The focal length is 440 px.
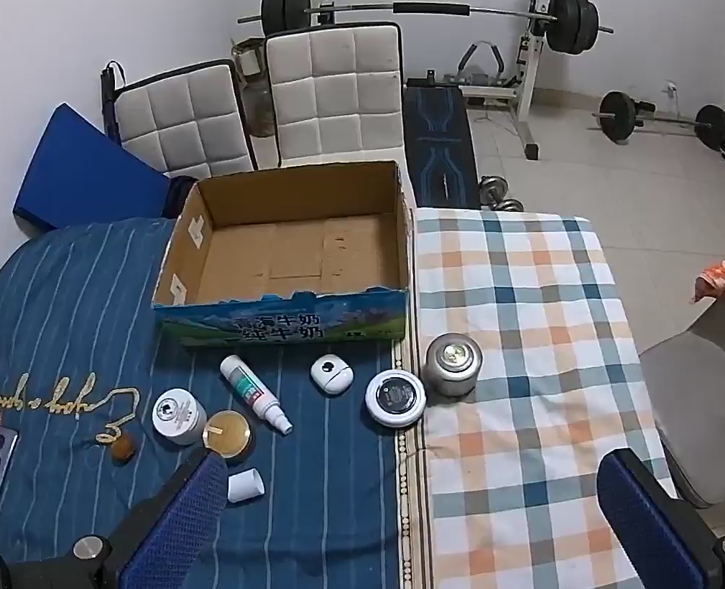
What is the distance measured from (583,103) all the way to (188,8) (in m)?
2.124

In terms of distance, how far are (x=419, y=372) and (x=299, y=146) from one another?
99.9cm

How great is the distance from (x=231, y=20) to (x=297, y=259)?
179.8cm

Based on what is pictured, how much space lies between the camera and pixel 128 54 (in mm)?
1067

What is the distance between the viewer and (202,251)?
2.292ft

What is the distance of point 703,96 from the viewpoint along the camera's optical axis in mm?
1960

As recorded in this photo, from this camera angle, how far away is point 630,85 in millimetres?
2041

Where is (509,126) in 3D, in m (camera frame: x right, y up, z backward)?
(0.742, 0.890, -2.124)

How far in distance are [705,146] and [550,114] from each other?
3.546 feet

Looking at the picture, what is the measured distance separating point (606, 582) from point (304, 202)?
697 millimetres

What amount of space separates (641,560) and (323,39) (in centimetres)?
130.4

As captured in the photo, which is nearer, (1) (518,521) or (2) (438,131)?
(1) (518,521)

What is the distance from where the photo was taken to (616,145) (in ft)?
6.658

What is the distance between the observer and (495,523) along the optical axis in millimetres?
439

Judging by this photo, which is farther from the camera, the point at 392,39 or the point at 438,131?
the point at 438,131

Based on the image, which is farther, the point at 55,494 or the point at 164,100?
the point at 164,100

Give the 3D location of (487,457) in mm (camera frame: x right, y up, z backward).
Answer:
(145, -193, -487)

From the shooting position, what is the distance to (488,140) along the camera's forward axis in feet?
6.722

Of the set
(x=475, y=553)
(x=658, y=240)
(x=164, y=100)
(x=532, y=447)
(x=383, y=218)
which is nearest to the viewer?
(x=475, y=553)

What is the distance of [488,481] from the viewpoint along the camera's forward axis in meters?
0.470

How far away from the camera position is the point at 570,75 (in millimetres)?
2071

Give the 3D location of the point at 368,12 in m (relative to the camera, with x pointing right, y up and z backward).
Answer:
(-0.008, 1.348, -1.821)

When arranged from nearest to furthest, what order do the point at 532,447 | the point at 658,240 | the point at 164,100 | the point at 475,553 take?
the point at 475,553 → the point at 532,447 → the point at 164,100 → the point at 658,240
